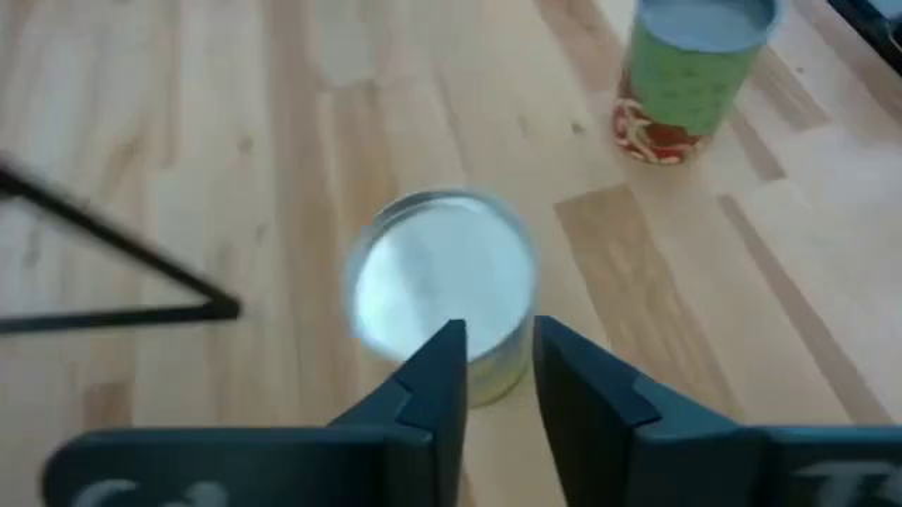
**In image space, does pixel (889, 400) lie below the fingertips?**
Yes.

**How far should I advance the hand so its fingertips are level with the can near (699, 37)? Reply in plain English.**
13.7 centimetres or so.

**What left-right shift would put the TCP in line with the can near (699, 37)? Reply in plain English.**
Probably 10.3 centimetres to the right.

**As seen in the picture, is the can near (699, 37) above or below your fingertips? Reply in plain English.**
In the picture, the can near (699, 37) is above the fingertips.

